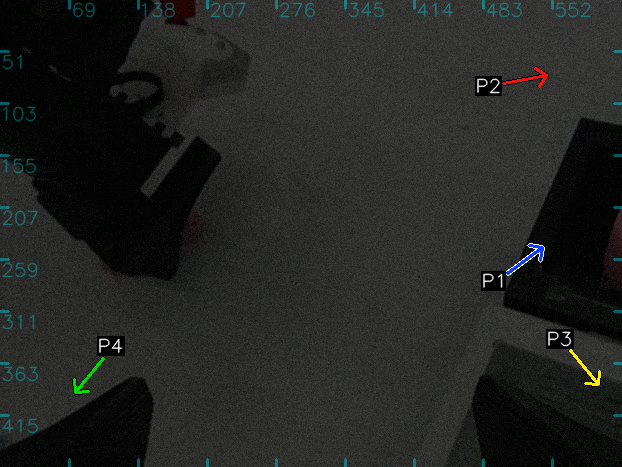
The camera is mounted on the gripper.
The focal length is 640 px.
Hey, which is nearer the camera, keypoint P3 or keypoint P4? Keypoint P3
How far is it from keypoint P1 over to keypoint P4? Roughly 336 mm
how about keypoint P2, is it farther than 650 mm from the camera No
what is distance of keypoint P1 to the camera Roughly 282 mm
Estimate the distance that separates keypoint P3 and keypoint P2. Roughly 326 mm
